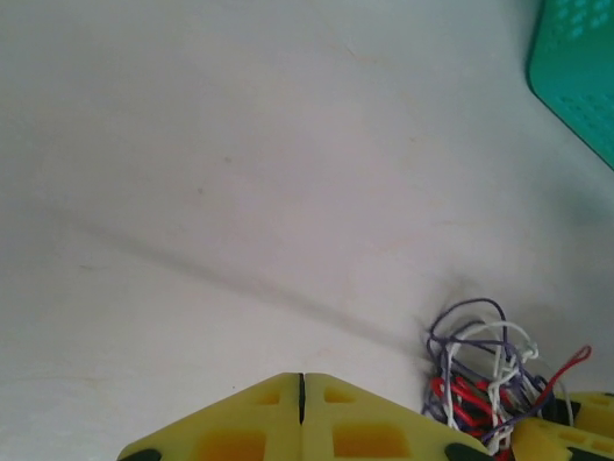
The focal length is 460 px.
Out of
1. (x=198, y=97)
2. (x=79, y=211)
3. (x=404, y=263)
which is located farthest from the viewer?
(x=404, y=263)

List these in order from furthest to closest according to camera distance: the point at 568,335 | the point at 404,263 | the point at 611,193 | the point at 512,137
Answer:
the point at 611,193 > the point at 568,335 > the point at 512,137 > the point at 404,263

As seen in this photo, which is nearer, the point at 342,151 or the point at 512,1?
the point at 342,151

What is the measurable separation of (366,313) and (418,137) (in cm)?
9.1

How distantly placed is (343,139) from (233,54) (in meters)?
0.060

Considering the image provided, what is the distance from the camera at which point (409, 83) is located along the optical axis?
22.7 centimetres

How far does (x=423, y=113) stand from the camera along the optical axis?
0.233 metres

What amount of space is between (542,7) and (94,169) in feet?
0.943

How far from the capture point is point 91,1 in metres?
0.149

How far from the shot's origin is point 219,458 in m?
0.071

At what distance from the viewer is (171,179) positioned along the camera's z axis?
163 mm

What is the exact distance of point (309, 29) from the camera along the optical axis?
196 millimetres

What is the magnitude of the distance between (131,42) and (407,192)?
0.138m

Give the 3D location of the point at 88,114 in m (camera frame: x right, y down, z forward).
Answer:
(-0.072, -0.038, 0.149)

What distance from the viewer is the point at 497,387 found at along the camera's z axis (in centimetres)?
22.7

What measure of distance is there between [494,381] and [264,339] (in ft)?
0.411

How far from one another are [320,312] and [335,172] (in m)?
0.061

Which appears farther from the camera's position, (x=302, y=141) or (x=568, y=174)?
(x=568, y=174)

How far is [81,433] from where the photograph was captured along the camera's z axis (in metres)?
0.147

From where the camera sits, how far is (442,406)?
0.227 metres

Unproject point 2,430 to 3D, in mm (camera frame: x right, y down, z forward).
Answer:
(-92, 60, 135)

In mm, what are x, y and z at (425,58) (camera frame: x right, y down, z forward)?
(60, -88, 233)

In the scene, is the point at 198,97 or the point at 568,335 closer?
the point at 198,97
